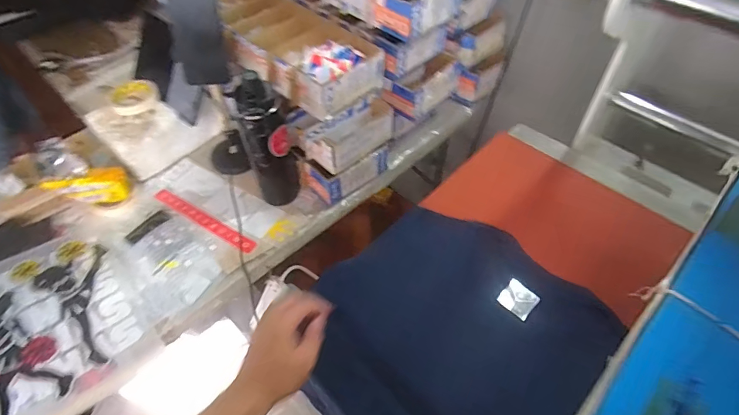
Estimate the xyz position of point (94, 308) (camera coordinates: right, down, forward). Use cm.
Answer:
(-47.0, 17.3, 71.2)

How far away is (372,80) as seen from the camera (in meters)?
0.788

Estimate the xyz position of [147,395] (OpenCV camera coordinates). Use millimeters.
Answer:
(-552, 468, 1036)

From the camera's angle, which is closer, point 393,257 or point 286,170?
point 393,257

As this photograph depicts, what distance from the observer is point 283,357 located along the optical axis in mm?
428

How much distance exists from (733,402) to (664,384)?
53 mm

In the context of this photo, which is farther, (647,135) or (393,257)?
(647,135)

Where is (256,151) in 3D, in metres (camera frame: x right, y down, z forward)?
(-0.197, -0.098, 0.729)

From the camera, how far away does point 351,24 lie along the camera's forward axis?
851 millimetres

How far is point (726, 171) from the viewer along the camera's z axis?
0.570 metres

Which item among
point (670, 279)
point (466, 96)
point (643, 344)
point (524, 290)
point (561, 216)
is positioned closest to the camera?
point (643, 344)

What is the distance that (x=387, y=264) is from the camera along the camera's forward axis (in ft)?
2.052

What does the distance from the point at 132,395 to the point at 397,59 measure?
99.7 cm

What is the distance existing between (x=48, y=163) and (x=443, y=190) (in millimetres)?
837

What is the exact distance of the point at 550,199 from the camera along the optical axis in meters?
0.657

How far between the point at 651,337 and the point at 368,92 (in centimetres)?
59.8

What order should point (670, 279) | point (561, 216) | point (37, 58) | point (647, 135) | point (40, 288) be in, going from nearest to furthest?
point (670, 279), point (561, 216), point (40, 288), point (647, 135), point (37, 58)

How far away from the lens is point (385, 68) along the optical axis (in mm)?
821

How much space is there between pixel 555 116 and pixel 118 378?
1061 millimetres

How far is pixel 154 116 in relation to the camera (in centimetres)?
87.5

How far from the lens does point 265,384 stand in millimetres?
418

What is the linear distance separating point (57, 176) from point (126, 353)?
44.4 centimetres

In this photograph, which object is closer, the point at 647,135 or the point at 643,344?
the point at 643,344
